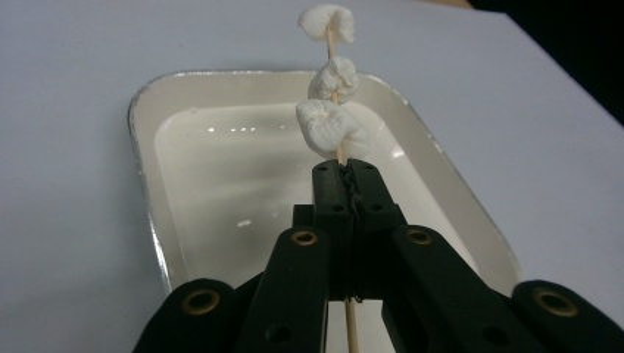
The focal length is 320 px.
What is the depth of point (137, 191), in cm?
12.6
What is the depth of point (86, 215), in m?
0.12
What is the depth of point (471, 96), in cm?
27.1
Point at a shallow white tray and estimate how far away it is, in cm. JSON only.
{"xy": [225, 158], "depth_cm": 14.8}
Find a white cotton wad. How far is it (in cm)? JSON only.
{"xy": [330, 127], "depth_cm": 10.6}
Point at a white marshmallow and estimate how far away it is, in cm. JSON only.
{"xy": [336, 78], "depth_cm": 12.4}
